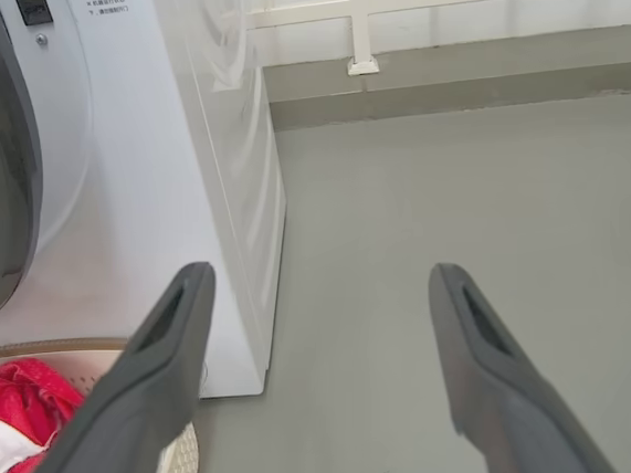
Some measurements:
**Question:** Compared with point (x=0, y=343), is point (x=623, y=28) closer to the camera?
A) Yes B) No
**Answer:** B)

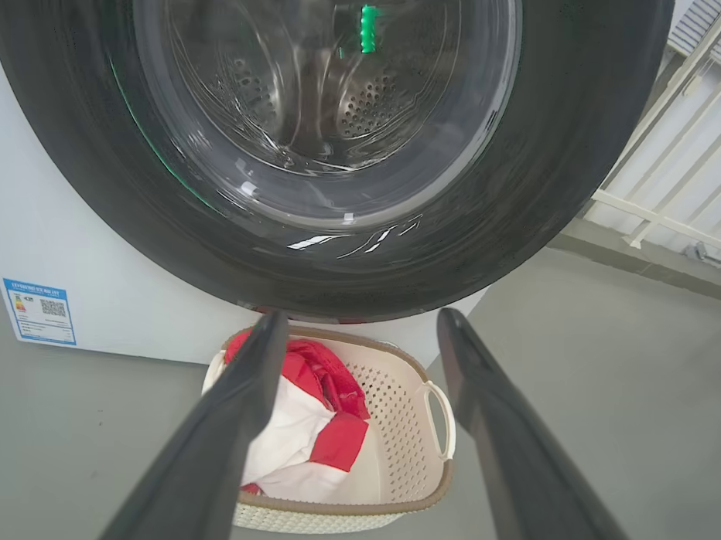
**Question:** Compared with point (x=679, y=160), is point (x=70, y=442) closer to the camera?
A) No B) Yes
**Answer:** B)

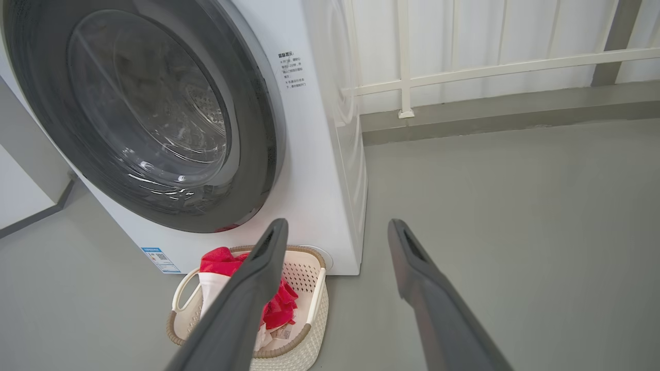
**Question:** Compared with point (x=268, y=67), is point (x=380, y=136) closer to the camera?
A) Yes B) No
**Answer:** B)

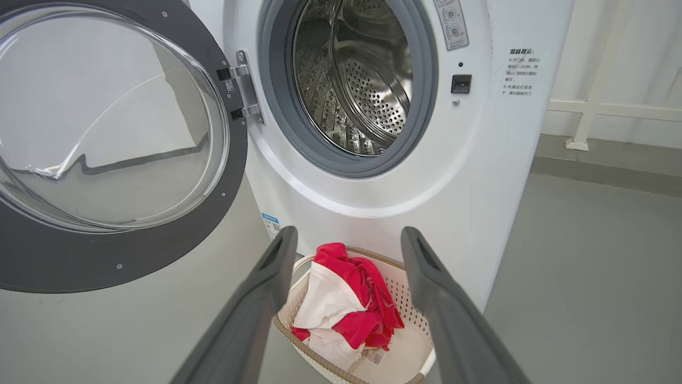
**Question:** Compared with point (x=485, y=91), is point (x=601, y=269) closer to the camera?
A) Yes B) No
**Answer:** B)

